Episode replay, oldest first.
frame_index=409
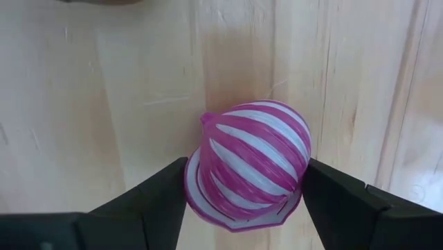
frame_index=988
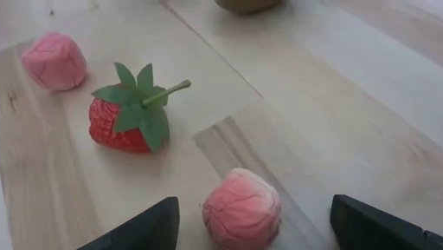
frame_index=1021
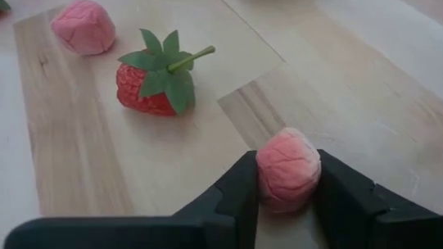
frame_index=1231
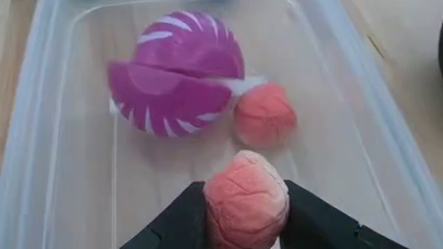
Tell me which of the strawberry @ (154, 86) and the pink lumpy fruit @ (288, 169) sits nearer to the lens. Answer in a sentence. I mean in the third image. Of the strawberry @ (154, 86) and the pink lumpy fruit @ (288, 169), the one in front from the camera's view is the pink lumpy fruit.
